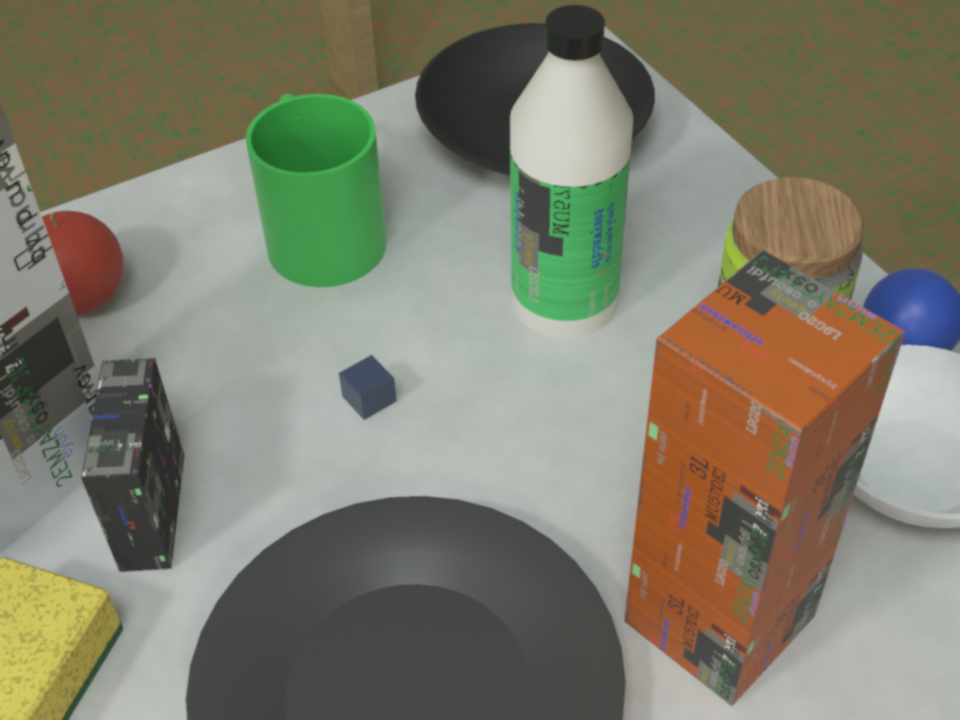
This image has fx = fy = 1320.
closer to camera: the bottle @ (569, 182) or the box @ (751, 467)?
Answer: the box
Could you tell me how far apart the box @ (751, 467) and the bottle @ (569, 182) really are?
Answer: roughly 24.3cm
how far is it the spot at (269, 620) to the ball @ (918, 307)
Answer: roughly 38.8cm
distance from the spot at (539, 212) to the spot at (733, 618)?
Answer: roughly 25.3cm
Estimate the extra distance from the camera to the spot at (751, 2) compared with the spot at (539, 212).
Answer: roughly 186.1cm
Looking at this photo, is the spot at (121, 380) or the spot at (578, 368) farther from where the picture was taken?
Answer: the spot at (578, 368)
